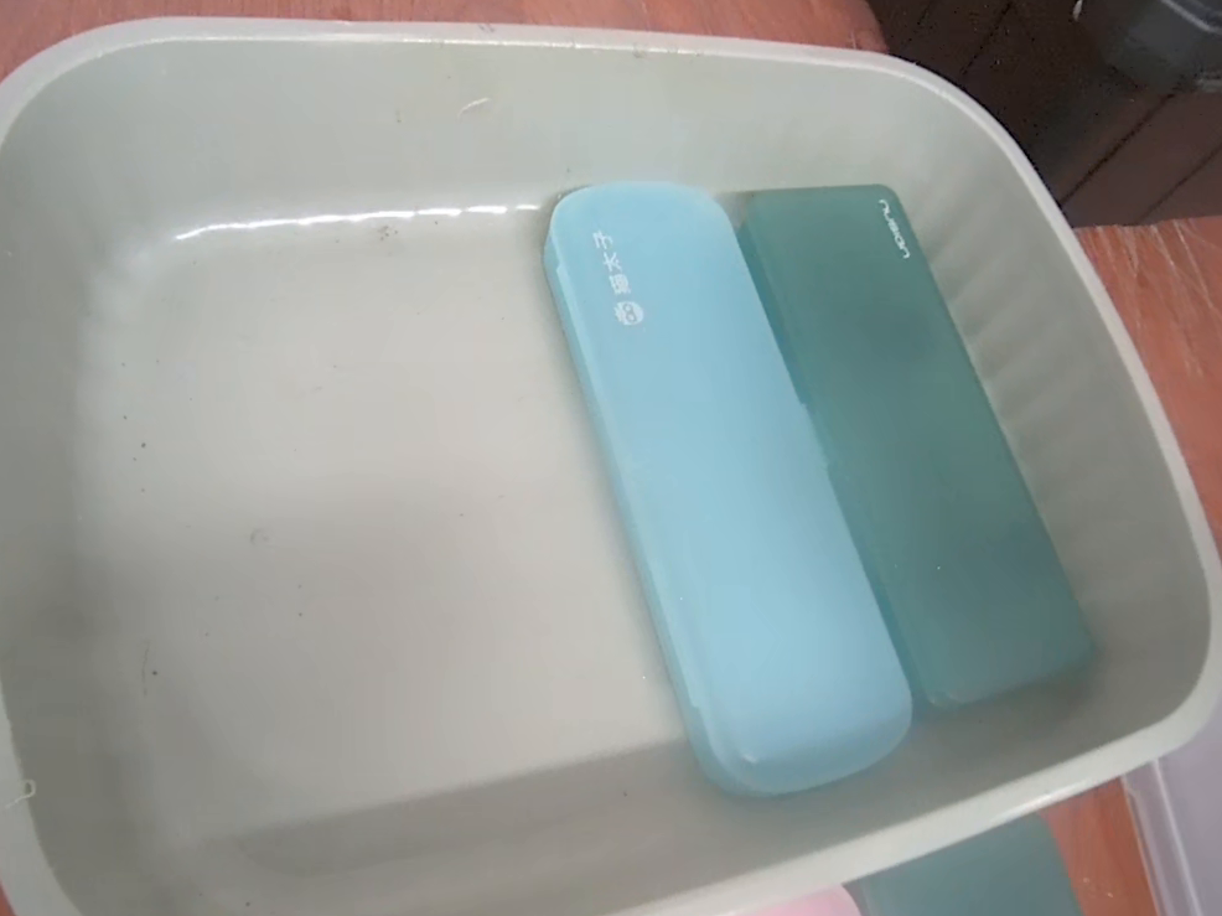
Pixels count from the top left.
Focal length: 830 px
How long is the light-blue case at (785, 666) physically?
roughly 21.4 centimeters

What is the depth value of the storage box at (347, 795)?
roughly 23.2 centimeters

